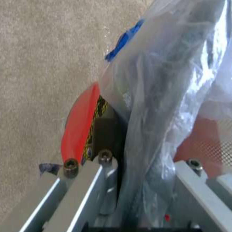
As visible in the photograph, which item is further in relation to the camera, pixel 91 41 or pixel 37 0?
pixel 91 41

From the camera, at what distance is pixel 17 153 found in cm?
38.3

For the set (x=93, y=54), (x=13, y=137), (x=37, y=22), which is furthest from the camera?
(x=93, y=54)

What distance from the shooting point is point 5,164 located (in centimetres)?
36.8

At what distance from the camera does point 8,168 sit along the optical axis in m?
0.37

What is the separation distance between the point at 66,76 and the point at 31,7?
0.16m

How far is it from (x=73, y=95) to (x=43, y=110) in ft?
0.29

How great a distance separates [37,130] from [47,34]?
0.20 meters

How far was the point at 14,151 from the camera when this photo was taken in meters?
0.38

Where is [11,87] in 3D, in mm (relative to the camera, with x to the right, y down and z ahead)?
(-250, -51, 392)

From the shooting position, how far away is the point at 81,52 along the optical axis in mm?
497

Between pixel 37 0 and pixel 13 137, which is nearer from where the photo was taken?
pixel 13 137

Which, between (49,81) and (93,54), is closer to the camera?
(49,81)

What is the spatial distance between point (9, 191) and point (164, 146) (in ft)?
1.30

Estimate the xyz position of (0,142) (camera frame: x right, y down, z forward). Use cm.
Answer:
(-26.0, 4.5, 36.8)

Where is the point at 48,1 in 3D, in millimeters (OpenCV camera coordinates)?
(-189, -241, 464)

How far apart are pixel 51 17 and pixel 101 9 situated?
0.546 feet

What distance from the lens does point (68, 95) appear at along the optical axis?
0.46 m

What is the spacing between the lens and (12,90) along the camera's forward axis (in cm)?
39.2

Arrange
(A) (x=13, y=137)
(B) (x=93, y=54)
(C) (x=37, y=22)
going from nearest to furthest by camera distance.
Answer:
1. (A) (x=13, y=137)
2. (C) (x=37, y=22)
3. (B) (x=93, y=54)

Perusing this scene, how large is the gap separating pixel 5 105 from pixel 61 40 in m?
0.20

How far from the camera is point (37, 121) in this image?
0.41m

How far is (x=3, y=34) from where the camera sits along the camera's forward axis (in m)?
0.40
